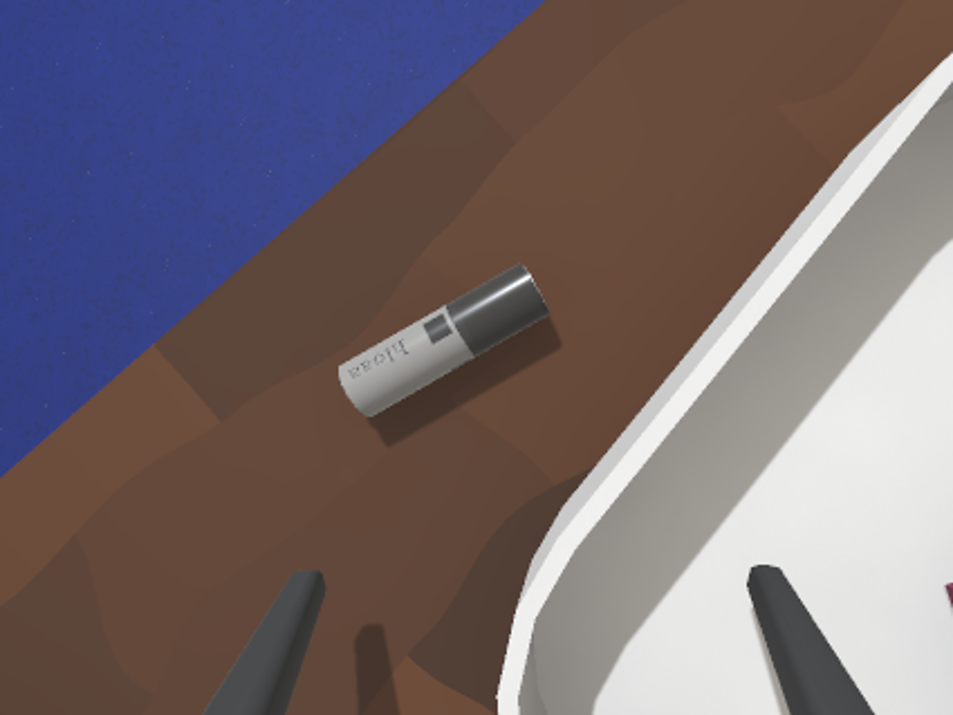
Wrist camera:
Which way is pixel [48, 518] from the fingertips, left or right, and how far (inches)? That's 4.8 inches to the left.
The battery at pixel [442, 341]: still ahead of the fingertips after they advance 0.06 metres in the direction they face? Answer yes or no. No.
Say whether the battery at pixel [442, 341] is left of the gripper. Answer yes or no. Yes.
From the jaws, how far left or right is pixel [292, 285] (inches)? For pixel [292, 285]: 2.5 inches to the left.
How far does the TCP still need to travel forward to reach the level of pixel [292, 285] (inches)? Still 2.3 inches.
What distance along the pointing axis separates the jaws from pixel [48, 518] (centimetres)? About 2.6 centimetres, forward only.
